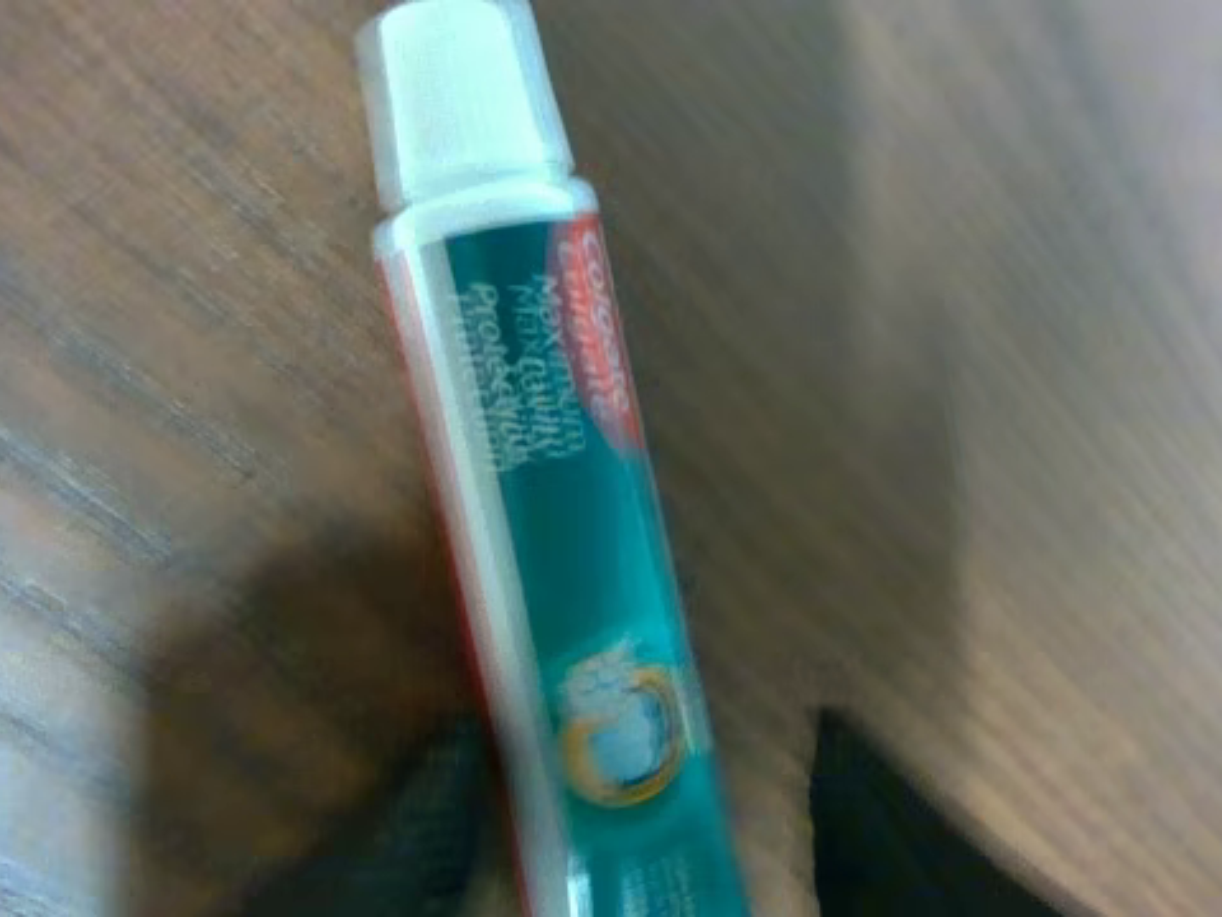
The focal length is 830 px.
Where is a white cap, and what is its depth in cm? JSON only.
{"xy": [462, 95], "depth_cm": 8.7}
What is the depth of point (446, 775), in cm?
8.6
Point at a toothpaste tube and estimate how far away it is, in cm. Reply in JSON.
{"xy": [543, 510], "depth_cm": 8.3}
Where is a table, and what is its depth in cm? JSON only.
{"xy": [1129, 383], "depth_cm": 15.1}
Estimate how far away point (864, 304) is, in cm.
12.4
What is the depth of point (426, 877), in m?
0.08
